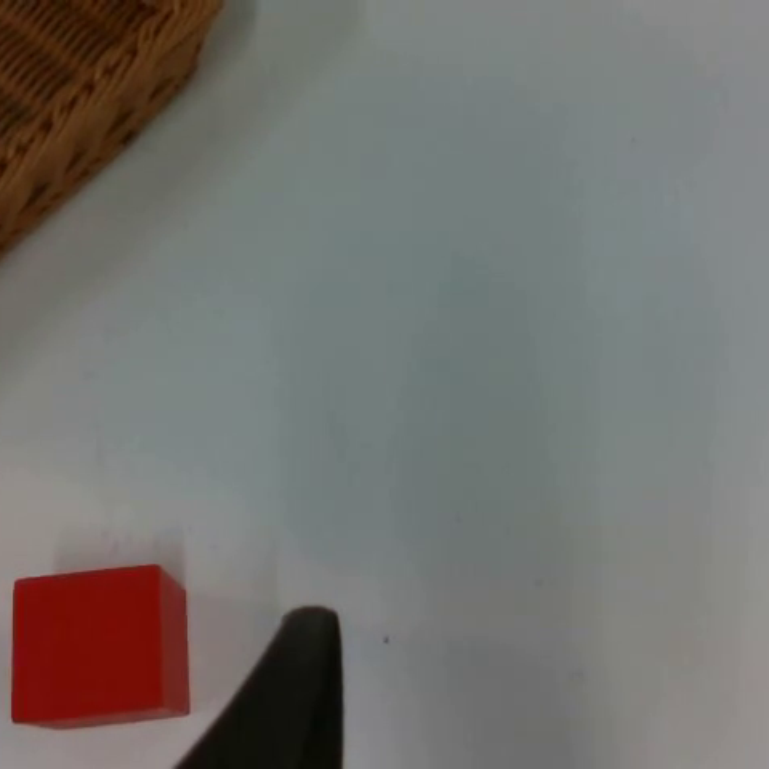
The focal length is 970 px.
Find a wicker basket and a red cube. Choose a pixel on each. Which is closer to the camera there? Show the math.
Wicker basket: pixel (7, 100), depth ≈ 44.7 cm
Red cube: pixel (100, 636), depth ≈ 32.6 cm
Comparison: 32.6 < 44.7
Closer: red cube
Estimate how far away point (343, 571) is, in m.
0.384
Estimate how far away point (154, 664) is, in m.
0.323
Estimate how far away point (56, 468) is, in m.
0.400
